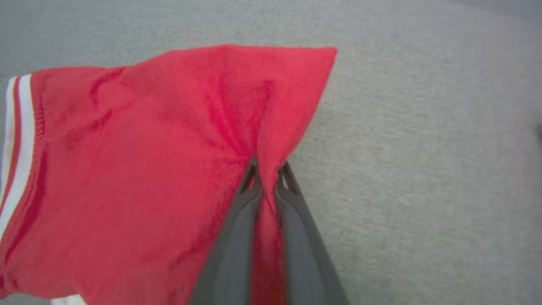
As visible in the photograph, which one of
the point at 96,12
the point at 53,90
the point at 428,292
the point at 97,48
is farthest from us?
the point at 96,12

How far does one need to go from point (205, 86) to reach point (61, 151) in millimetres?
111

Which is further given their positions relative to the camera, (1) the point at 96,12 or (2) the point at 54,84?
(1) the point at 96,12

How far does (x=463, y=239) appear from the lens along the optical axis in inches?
5.05

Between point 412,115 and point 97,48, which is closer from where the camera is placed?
point 412,115

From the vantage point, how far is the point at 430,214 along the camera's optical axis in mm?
133

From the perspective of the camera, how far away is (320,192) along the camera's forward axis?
0.454 feet

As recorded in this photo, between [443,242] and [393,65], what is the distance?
0.458ft

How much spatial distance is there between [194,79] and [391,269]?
0.562ft

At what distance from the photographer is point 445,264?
12.4 centimetres

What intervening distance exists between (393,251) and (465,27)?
235 mm

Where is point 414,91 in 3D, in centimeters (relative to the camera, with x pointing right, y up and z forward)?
(11.8, 4.6, 16.6)

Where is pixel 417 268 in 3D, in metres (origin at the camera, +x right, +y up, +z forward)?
(0.091, -0.074, 0.124)

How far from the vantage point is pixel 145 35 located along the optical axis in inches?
7.49

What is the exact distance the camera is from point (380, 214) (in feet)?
0.437

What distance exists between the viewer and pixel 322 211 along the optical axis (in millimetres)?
134

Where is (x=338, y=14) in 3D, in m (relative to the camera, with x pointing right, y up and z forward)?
(0.067, 0.131, 0.201)

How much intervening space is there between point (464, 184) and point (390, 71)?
4.00 inches

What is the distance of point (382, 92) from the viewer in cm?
16.5

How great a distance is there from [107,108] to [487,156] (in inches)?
11.04

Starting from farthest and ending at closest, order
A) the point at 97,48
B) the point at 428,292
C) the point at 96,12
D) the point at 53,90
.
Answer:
the point at 96,12 > the point at 97,48 > the point at 53,90 > the point at 428,292

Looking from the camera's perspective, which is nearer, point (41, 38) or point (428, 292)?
point (428, 292)

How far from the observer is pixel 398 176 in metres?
0.141
